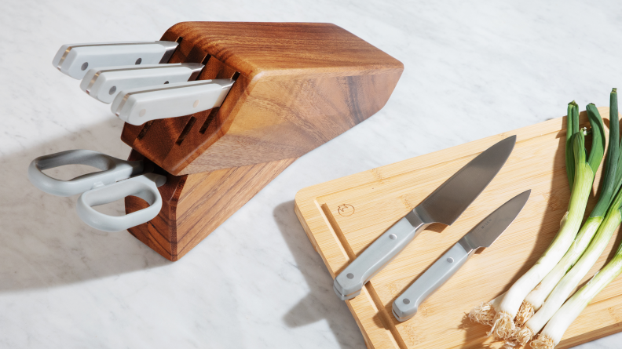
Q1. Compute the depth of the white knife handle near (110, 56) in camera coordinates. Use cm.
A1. about 52 cm

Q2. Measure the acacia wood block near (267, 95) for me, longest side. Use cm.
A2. about 28 cm

